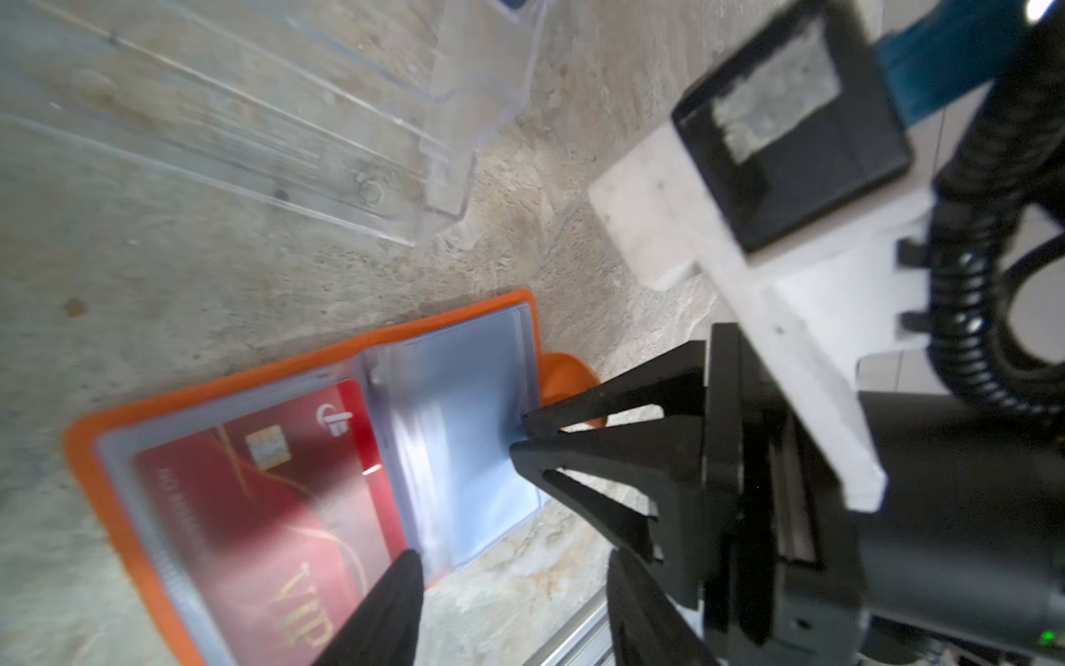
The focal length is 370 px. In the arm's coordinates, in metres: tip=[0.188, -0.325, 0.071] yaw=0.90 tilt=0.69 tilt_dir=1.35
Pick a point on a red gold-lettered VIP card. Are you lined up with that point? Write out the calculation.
Red gold-lettered VIP card: at (271, 508)
Where the gripper would land if lowered vertically: (410, 470)
Offset right in the image ≈ -0.045 m
Offset up in the image ≈ 0.001 m
Image right, in the arm's axes = (cos(yaw), sin(yaw)) = (cos(0.90), sin(0.90)) = (0.622, 0.783)
Image up, in the arm's axes = (-sin(yaw), cos(yaw)) = (-0.783, 0.622)
Move = offset right × image right + offset up × image up = -0.045 × (0.622, 0.783) + 0.001 × (-0.783, 0.622) = (-0.029, -0.035) m
Goal = tip + move = (0.188, -0.325) + (-0.029, -0.035) = (0.159, -0.360) m
Length of the move = √((-0.029)² + (-0.035)²) = 0.045 m
Lined up (within 0.02 m)? 0.045 ≥ 0.02, so no
